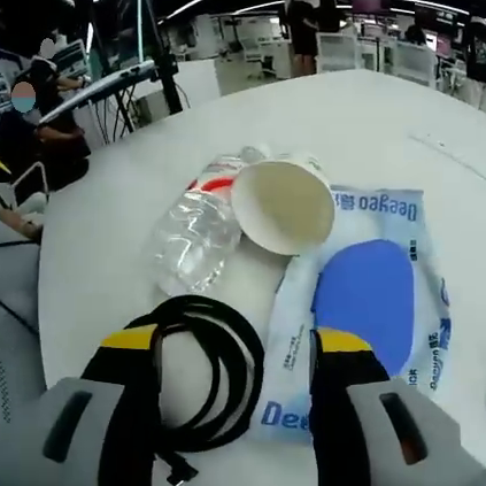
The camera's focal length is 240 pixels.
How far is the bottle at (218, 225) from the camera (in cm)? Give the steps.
Physical size ~ 5.7 cm
Endpoints: (183, 194), (238, 243)
Size in the image = sqrt((238 - 183)**2 + (243 - 194)**2) = 74 px
Depth = focal length * physical size / size in the image = 240 * 5.7 / 74 = 18.5 cm
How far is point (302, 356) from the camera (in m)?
0.124
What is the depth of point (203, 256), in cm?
16.8
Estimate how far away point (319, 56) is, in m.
2.139
